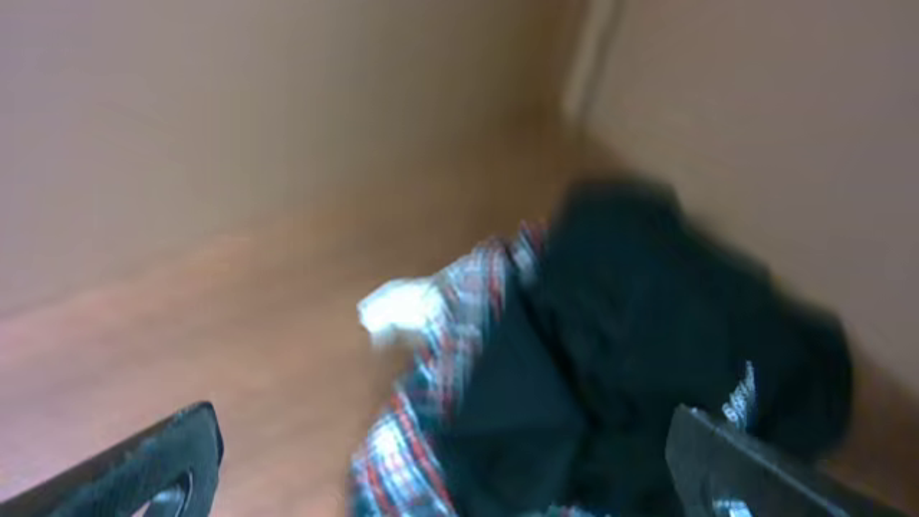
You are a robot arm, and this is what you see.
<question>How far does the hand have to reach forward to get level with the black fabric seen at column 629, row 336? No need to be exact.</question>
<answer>approx. 8 inches</answer>
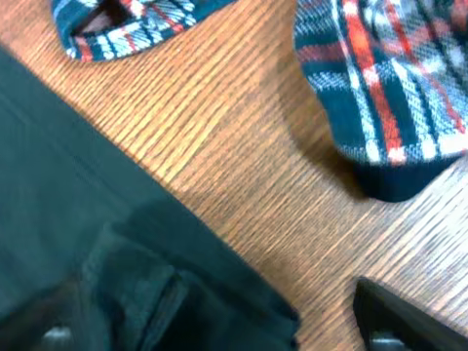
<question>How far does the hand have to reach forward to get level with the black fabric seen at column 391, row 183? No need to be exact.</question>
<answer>approx. 1 inch</answer>
